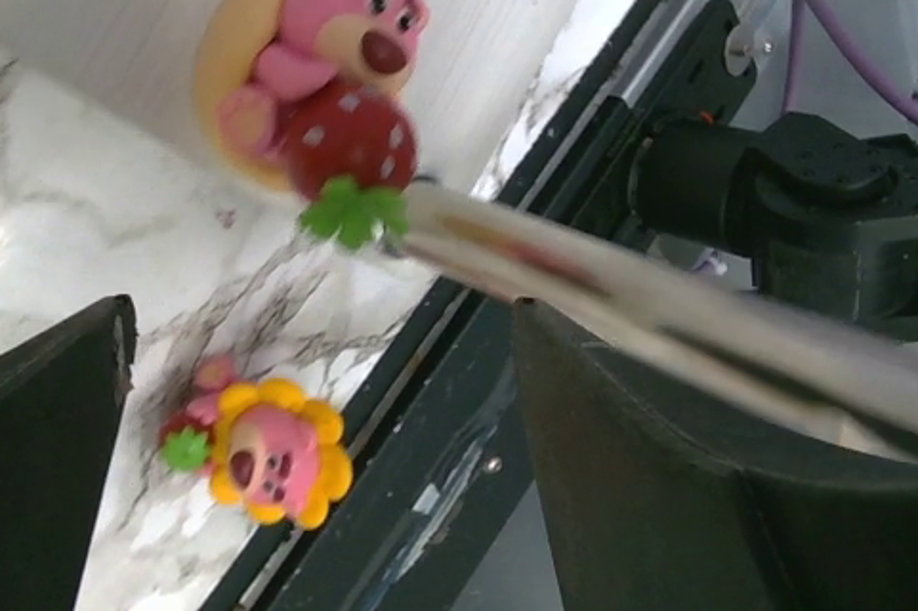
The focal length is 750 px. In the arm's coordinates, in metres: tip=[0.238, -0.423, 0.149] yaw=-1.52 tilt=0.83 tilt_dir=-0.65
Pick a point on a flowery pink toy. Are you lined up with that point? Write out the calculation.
Flowery pink toy: at (260, 440)
Spot straight below the gripper: (114, 191)
Offset right in the picture: about 0.031 m
Offset up in the picture: about -0.086 m
Picture right, in the arm's axes = (cos(yaw), sin(yaw)) = (cos(-1.52), sin(-1.52)) = (0.051, -0.999)
Picture up, in the arm's axes = (-sin(yaw), cos(yaw)) = (0.999, 0.051)
Move = offset right * picture right + offset up * picture up = 0.031 * (0.051, -0.999) + (-0.086) * (0.999, 0.051) = (-0.084, -0.035) m
Target = tip + move = (0.238, -0.423) + (-0.084, -0.035) = (0.154, -0.458) m
Length of the move = sqrt((-0.084)^2 + (-0.035)^2) = 0.091 m
Lined up (within 0.02 m)? 0.091 >= 0.02, so no
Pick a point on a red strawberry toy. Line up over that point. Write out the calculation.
Red strawberry toy: at (350, 138)
Spot straight below the gripper: (114, 191)
Offset right in the picture: about 0.016 m
Offset up in the picture: about 0.032 m
Picture right, in the arm's axes = (cos(yaw), sin(yaw)) = (cos(-1.52), sin(-1.52)) = (0.051, -0.999)
Picture up, in the arm's axes = (-sin(yaw), cos(yaw)) = (0.999, 0.051)
Move = offset right * picture right + offset up * picture up = 0.016 * (0.051, -0.999) + 0.032 * (0.999, 0.051) = (0.033, -0.014) m
Target = tip + move = (0.238, -0.423) + (0.033, -0.014) = (0.271, -0.437) m
Length of the move = sqrt(0.033^2 + (-0.014)^2) = 0.036 m
Lined up to begin with (within 0.02 m)? 0.036 >= 0.02, so no
